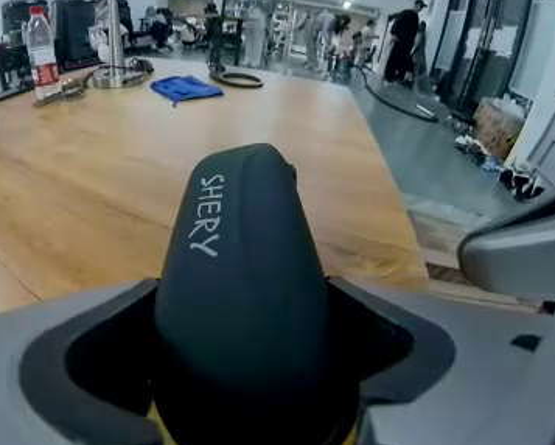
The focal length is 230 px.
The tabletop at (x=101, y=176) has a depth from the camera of 22.7 cm.
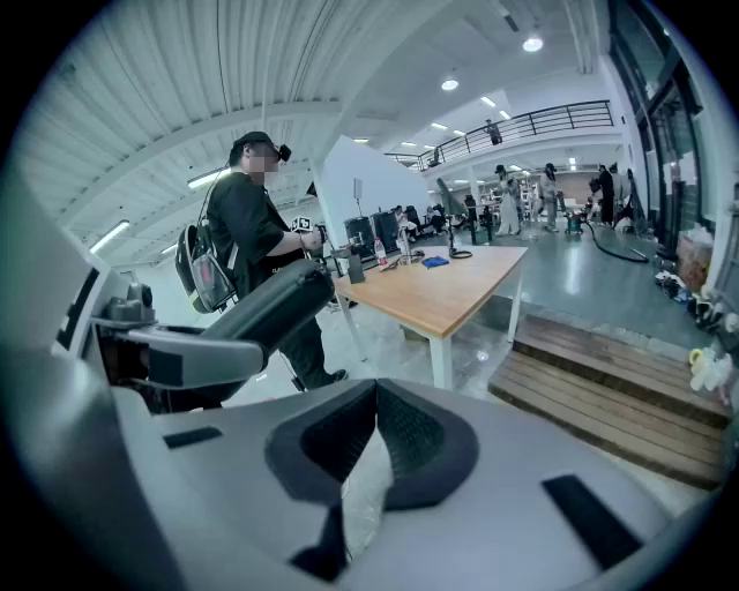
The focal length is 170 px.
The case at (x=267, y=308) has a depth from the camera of 13.0 cm.
